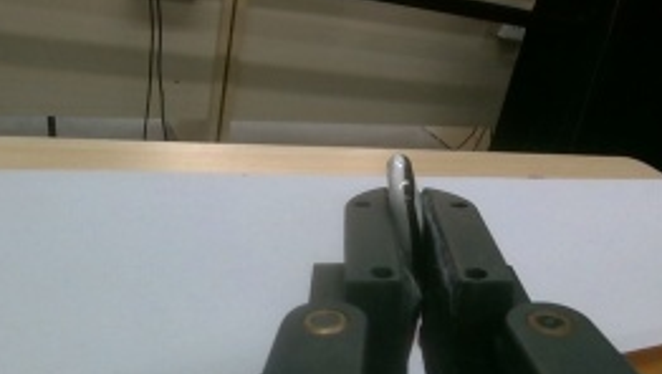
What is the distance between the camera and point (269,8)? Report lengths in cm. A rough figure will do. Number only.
141
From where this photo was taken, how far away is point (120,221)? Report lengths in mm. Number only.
334
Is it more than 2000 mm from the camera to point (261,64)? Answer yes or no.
No.
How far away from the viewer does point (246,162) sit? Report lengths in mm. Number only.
481
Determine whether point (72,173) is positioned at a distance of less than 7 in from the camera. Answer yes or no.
No.
